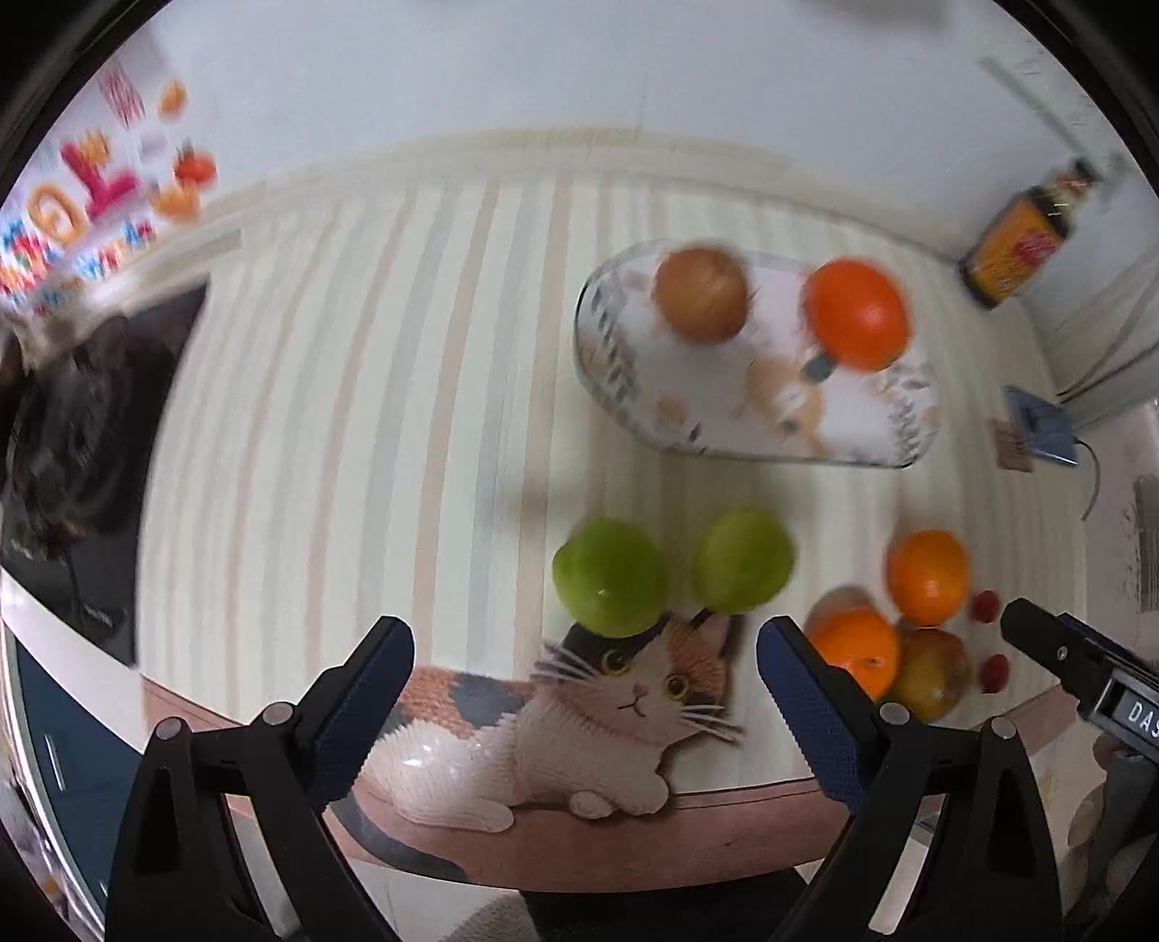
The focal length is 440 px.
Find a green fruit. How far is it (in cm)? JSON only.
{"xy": [609, 574], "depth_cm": 20.6}
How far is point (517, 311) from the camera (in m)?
0.29
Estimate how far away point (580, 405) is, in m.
0.27
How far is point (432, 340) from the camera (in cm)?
28.4
